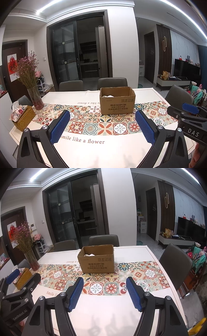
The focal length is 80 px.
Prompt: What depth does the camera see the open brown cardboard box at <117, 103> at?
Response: Looks like 498 mm.

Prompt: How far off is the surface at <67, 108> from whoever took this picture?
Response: Close to 648 mm.

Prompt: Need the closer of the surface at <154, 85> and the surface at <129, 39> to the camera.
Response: The surface at <129, 39> is closer to the camera.

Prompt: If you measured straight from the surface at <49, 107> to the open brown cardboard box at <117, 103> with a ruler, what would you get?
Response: My estimate is 657 mm.

